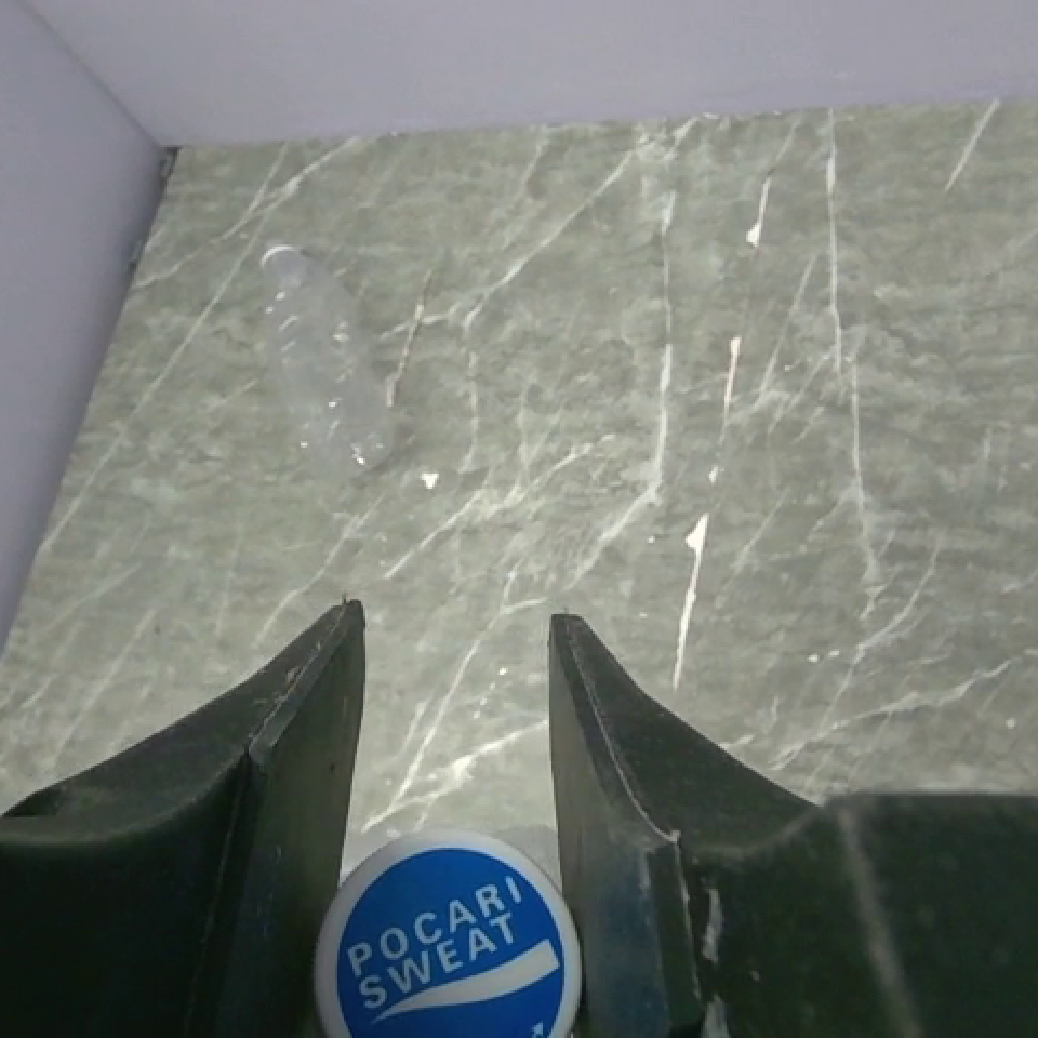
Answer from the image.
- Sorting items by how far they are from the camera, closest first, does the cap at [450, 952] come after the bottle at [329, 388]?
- No
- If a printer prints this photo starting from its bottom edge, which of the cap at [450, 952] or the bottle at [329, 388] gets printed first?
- The cap
